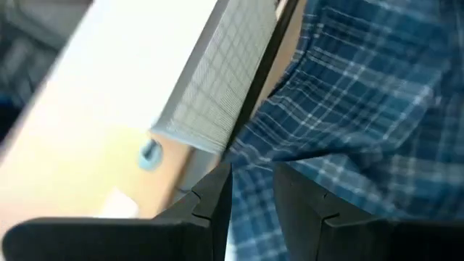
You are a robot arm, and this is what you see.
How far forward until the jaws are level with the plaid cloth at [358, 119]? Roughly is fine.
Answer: 9 inches
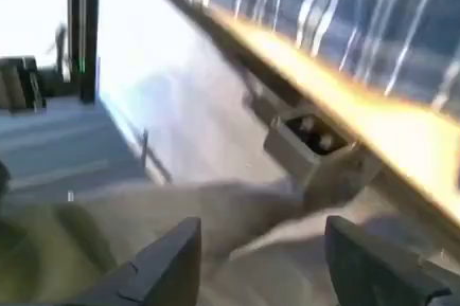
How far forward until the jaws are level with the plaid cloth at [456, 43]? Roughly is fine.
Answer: 3 inches
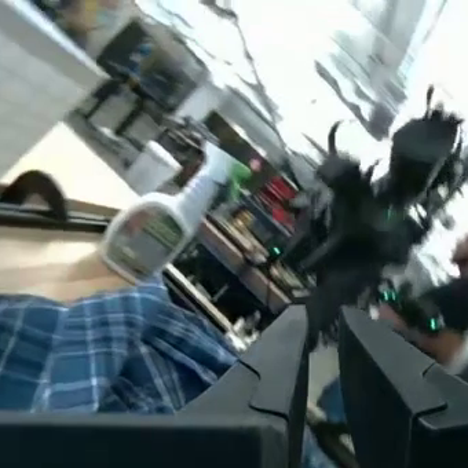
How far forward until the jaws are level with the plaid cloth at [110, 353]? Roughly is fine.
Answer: 6 inches
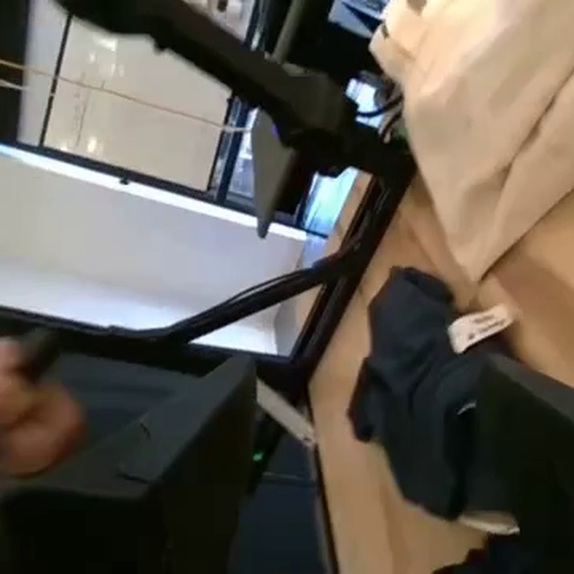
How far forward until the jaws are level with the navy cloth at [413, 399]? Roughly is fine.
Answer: 10 inches
